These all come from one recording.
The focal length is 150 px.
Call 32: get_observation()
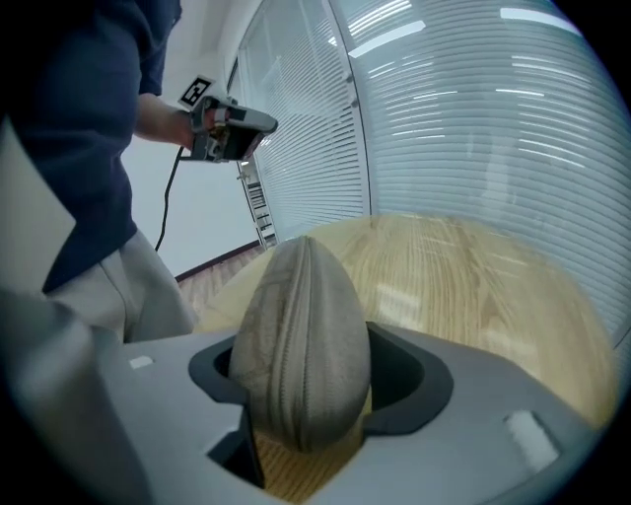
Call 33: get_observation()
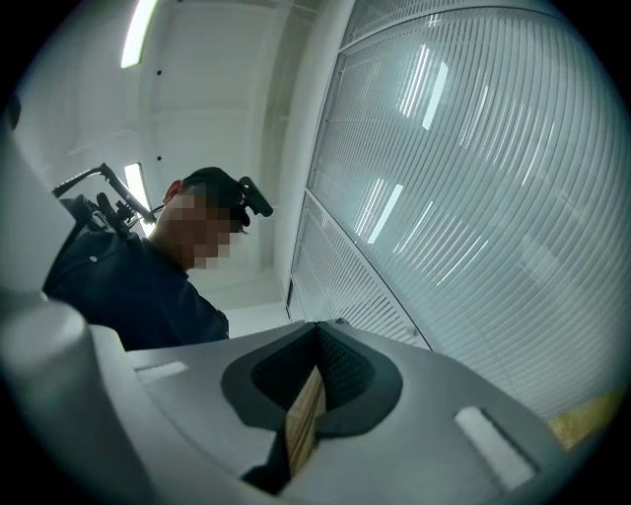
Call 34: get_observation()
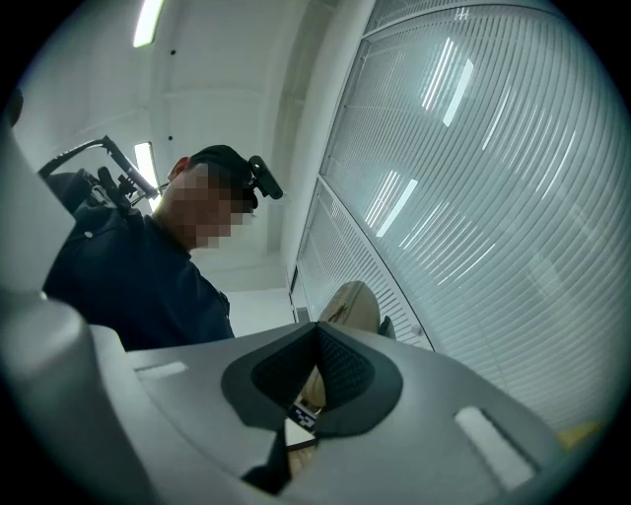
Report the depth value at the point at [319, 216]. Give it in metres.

1.245 meters

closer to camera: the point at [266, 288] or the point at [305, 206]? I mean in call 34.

The point at [305, 206]

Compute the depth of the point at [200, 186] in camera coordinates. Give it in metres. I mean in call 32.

1.591 meters

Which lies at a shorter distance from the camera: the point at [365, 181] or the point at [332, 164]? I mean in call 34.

The point at [365, 181]

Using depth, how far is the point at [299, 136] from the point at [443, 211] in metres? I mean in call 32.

0.739 meters

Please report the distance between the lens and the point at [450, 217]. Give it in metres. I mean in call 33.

0.323 meters

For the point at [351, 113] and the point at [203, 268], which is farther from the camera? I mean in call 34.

The point at [203, 268]

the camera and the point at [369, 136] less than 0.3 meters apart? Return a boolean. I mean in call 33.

False

